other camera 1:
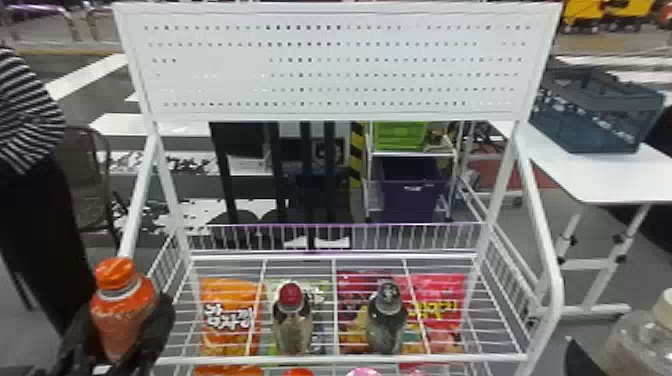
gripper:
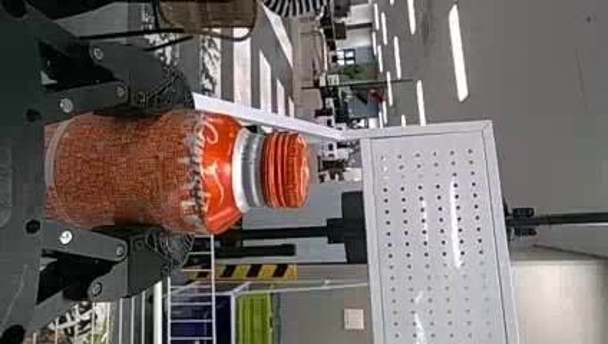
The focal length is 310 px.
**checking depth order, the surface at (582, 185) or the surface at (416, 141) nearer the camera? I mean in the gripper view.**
The surface at (416, 141).

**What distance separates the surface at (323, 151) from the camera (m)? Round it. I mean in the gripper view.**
8.4 m.

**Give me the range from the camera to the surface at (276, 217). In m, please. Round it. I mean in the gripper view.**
2.1 m.

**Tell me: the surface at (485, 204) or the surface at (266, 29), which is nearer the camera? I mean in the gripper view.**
The surface at (485, 204).

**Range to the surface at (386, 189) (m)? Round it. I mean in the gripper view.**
0.5 m.

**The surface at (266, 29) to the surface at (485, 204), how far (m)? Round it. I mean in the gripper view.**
5.0 m.

